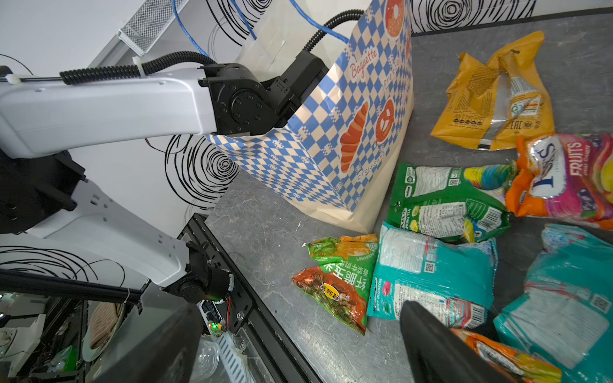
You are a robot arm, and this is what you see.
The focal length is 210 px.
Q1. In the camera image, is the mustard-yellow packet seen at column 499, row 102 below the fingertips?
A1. no

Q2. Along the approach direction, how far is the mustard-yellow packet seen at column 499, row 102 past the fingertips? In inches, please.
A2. 11.1 in

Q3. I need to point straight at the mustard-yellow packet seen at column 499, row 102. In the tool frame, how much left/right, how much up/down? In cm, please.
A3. right 30.8 cm; up 5.2 cm

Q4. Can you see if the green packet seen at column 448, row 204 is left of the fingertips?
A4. no

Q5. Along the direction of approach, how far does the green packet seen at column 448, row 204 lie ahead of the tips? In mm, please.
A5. 186 mm

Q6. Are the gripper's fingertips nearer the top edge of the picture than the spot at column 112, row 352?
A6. yes

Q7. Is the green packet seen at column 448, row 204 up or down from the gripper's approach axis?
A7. down

